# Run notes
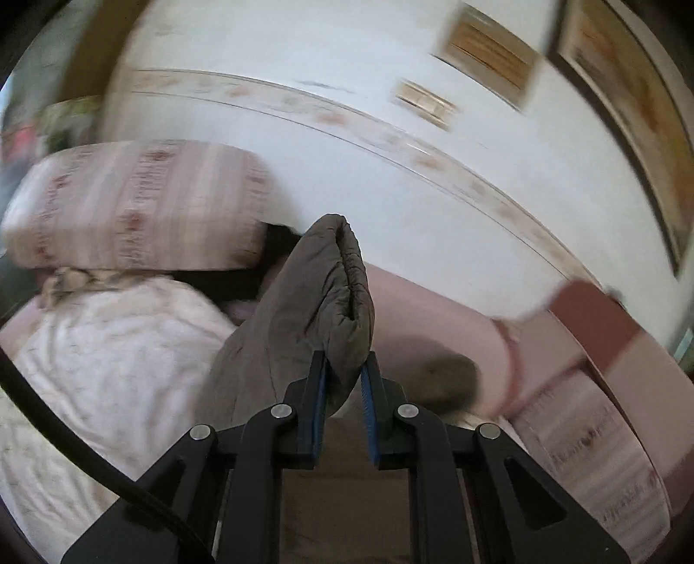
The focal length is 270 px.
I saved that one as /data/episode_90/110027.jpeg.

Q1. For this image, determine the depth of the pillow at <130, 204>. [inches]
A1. 15.5

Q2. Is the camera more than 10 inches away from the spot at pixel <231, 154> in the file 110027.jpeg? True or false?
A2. True.

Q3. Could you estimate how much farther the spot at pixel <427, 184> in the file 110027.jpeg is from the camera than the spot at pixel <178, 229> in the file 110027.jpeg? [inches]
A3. 10.3

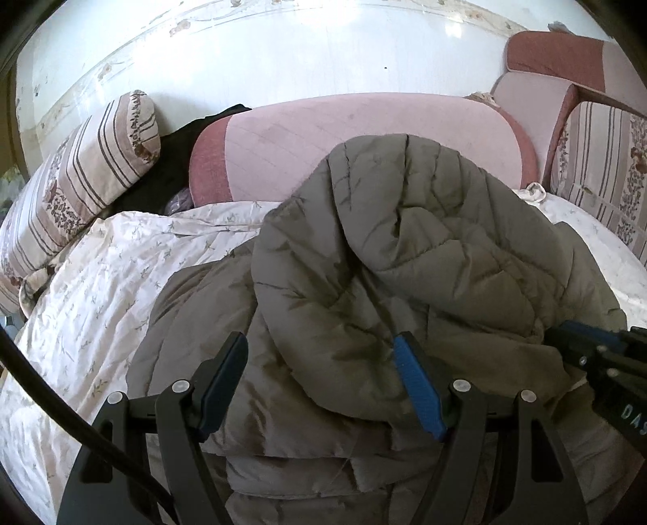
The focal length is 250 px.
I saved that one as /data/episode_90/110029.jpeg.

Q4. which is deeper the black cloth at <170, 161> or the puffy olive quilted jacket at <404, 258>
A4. black cloth

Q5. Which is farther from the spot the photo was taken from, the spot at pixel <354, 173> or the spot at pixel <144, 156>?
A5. spot at pixel <144, 156>

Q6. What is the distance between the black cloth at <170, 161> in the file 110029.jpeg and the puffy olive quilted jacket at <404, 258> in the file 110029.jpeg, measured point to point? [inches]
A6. 21.5

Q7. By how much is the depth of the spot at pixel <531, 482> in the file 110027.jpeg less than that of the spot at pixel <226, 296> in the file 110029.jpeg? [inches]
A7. 5.3

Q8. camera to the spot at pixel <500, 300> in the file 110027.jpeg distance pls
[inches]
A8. 33.4

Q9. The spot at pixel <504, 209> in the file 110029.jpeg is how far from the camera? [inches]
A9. 6.2

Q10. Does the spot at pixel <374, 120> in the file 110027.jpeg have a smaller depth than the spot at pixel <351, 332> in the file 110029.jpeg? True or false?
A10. False.

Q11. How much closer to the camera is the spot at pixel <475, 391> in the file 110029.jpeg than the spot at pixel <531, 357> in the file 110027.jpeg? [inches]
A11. 27.3

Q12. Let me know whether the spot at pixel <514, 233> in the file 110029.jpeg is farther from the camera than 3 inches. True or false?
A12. True.

